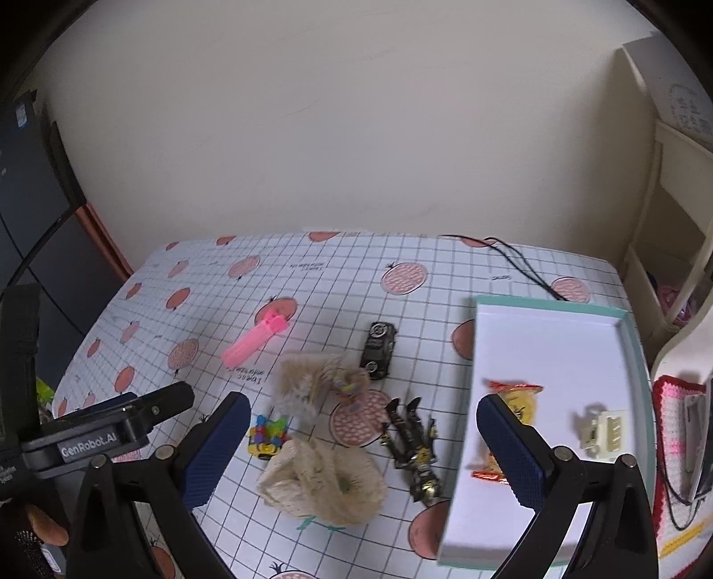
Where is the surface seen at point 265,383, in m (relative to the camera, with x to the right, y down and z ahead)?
(-0.120, 0.090, 0.324)

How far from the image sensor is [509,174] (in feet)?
1.222

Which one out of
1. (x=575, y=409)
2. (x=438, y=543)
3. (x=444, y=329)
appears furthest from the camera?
(x=444, y=329)

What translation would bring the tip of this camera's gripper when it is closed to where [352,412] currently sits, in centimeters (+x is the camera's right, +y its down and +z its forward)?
(-1.0, 6.9, 14.9)

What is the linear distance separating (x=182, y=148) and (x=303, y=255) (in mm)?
488

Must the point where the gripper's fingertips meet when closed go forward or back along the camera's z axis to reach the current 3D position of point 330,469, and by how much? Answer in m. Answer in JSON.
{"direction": "forward", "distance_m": 0.077}

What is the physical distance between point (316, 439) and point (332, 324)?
0.515 ft

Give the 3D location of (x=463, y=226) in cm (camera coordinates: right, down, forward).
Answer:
(19.5, -16.4, 48.1)

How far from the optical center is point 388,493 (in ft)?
0.707

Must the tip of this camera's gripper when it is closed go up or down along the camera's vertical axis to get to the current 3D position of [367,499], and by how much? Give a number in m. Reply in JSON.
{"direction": "down", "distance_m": 0.125}

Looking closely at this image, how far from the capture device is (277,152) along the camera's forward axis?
47.6 centimetres

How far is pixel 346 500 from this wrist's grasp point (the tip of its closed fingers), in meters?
0.138

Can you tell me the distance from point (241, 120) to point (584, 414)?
2.436 feet

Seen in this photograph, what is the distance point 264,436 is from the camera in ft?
0.769

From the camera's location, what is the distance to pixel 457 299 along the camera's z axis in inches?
13.71

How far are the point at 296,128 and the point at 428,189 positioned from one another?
0.275 metres

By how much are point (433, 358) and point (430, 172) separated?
0.327 m

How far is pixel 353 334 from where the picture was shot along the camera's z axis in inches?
13.66

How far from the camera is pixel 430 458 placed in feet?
0.703

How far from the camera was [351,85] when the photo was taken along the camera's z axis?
345 mm

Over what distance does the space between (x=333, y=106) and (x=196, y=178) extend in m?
0.444

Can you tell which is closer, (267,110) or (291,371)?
(291,371)

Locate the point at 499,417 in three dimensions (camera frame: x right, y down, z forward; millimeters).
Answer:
(50, 37, 84)

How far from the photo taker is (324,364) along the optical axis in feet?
0.965

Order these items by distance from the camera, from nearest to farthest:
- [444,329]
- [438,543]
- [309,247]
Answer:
1. [438,543]
2. [444,329]
3. [309,247]

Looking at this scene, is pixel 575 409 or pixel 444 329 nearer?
pixel 575 409

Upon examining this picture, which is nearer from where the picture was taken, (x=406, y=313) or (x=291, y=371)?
(x=291, y=371)
